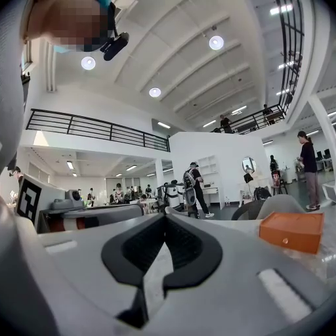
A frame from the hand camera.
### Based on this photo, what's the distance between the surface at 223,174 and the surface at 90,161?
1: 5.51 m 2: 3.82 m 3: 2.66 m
1: 5.51 m

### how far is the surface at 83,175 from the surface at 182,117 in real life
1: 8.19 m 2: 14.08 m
1: 8.19 m

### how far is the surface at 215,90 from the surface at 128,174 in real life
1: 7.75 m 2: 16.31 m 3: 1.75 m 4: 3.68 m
1: 7.75 m

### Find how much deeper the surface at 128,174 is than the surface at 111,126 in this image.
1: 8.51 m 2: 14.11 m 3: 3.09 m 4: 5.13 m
3: 3.09 m

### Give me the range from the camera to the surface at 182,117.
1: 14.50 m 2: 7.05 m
2: 7.05 m

